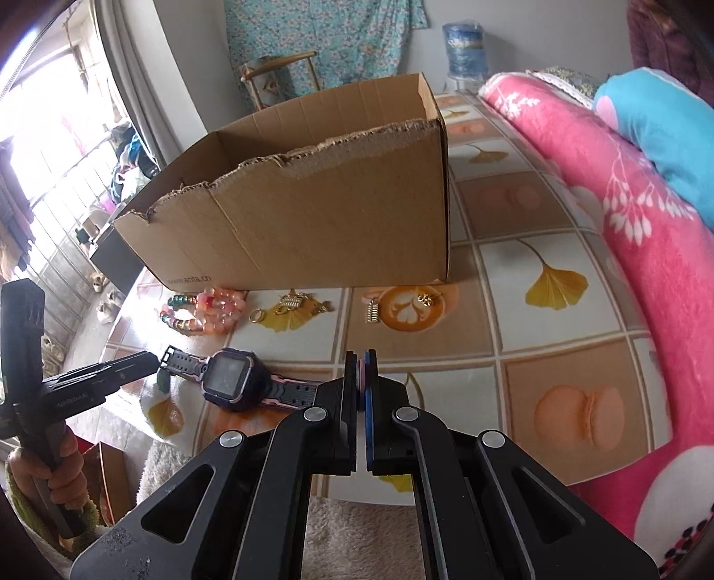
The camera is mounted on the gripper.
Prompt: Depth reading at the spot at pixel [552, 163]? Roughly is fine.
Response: 29 centimeters.

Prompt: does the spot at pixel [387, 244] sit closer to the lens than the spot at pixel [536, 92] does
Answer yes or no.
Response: Yes.

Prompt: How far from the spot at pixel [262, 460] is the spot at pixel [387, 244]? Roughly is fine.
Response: 14 centimeters.

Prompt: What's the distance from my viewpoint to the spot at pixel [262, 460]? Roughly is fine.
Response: 6 centimeters.

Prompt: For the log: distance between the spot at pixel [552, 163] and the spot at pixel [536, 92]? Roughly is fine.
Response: 23 centimeters.

